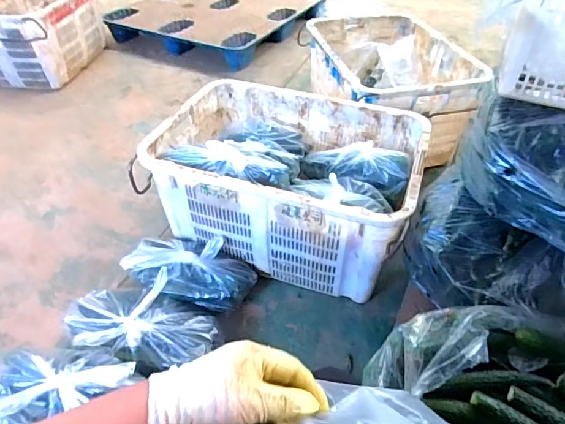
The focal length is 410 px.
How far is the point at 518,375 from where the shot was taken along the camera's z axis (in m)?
0.669

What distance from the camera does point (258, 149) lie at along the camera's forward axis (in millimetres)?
1133

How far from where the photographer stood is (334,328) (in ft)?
3.429

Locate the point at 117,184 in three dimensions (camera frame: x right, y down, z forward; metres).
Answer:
(-0.600, -0.102, 1.487)

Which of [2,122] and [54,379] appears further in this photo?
[2,122]

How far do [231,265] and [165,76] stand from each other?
1.506m

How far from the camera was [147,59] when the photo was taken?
236.1 centimetres

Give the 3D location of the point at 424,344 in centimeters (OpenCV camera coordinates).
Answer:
(23.9, 22.4, 68.7)

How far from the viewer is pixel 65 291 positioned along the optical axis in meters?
1.131

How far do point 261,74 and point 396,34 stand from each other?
2.327ft

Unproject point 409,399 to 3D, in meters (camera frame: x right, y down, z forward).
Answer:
(0.115, 0.170, 0.371)

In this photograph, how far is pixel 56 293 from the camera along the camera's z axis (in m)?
1.124

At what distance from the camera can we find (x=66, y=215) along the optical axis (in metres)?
1.341

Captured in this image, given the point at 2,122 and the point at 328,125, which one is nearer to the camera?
the point at 328,125

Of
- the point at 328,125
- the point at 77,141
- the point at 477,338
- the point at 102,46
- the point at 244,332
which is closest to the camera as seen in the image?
the point at 477,338

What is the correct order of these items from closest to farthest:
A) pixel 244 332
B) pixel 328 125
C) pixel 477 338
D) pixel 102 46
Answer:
pixel 477 338 < pixel 244 332 < pixel 328 125 < pixel 102 46

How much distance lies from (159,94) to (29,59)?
596 mm

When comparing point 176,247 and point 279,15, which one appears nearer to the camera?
point 176,247

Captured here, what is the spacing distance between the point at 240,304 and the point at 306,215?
1.070ft

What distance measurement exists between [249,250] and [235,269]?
2.53 inches

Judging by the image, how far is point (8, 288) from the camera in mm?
1116

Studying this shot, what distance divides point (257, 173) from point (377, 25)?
4.036 feet

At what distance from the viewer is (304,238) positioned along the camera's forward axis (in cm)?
98.4
